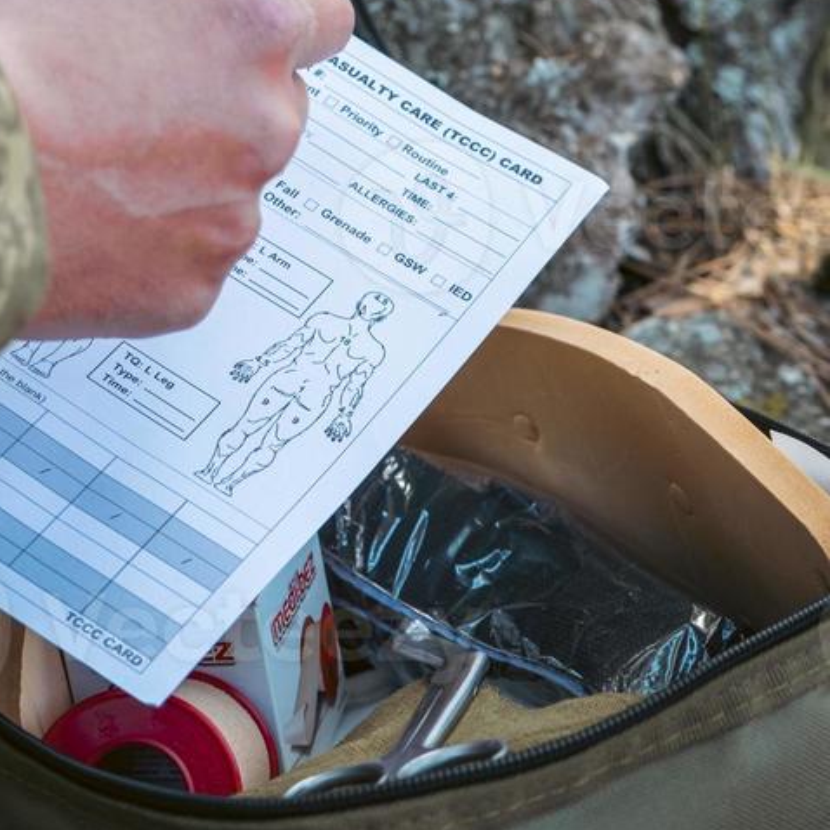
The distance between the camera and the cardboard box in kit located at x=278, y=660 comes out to 74.7cm.
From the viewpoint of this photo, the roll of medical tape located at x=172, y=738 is 72.6cm away.
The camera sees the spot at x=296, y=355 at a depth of 75.7cm.
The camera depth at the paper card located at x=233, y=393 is 75.3cm.
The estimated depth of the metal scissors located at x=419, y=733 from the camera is 71.5cm.
